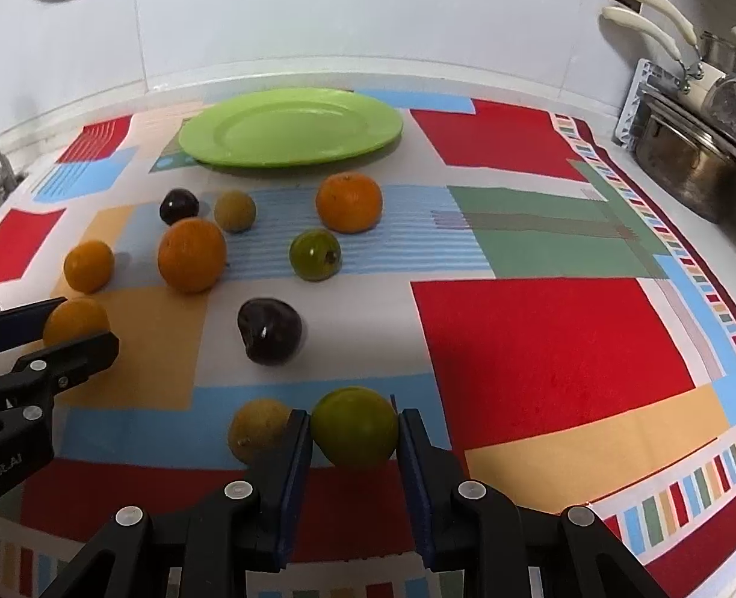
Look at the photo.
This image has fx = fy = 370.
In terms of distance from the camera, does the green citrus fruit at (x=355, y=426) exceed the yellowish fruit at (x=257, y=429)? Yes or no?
no

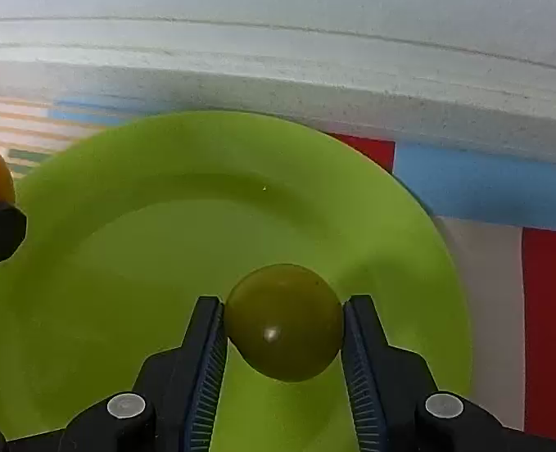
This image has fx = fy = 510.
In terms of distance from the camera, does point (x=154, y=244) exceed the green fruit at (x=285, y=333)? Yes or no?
yes

